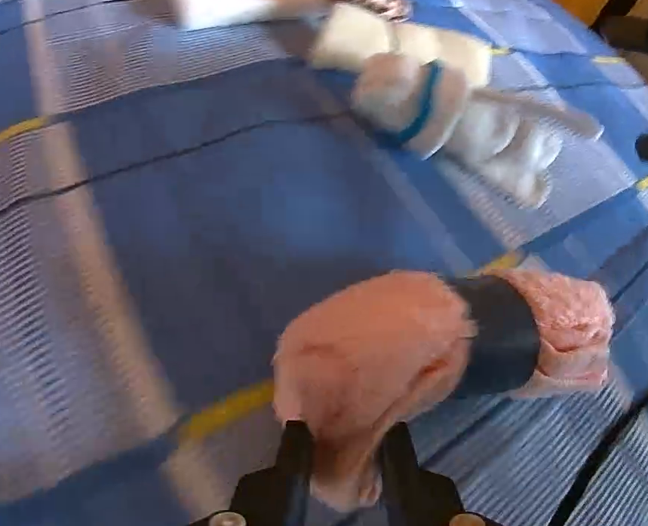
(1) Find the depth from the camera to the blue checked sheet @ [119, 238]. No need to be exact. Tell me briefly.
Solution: 7 in or so.
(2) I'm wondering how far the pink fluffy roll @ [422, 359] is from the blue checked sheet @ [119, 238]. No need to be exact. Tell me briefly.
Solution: Approximately 5 in.
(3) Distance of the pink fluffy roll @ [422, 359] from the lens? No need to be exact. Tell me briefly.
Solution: Close to 4 in.
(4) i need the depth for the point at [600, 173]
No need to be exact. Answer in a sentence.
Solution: It's about 12 in away.
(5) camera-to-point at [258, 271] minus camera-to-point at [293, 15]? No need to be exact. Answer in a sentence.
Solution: Depth difference is -4 in.
